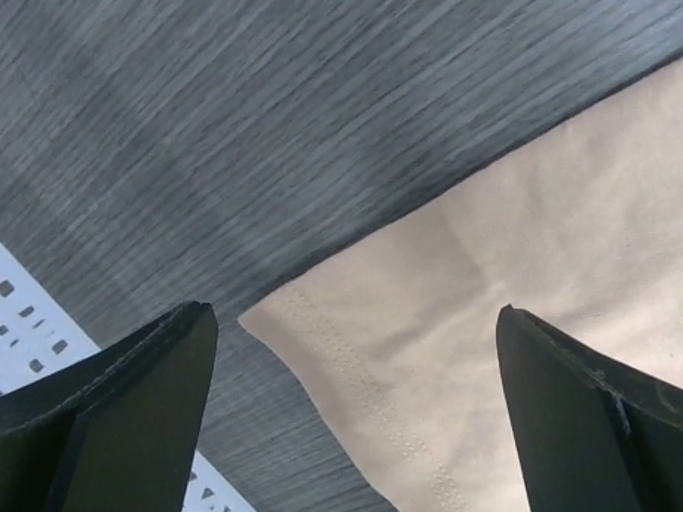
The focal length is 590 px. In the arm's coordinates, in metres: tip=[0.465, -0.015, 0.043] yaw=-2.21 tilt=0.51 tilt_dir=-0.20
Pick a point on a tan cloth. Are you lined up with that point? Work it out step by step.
Tan cloth: pixel (665, 227)
Where the gripper would land: (376, 272)
Error right in the image ~ 0.077 m
Error up in the image ~ 0.021 m
Image right, in the arm's axes = (cos(yaw), sin(yaw)) = (cos(-2.21), sin(-2.21)) = (-0.597, -0.803)
Image up, in the arm's axes = (-sin(yaw), cos(yaw)) = (0.803, -0.597)
Move = error right * image right + error up * image up = 0.077 * (-0.597, -0.803) + 0.021 * (0.803, -0.597) = (-0.029, -0.074) m
Goal = tip + move = (0.465, -0.015) + (-0.029, -0.074) = (0.436, -0.089) m
Length of the move = sqrt((-0.029)**2 + (-0.074)**2) = 0.079 m
Lined up (within 0.02 m)? 0.079 >= 0.02, so no
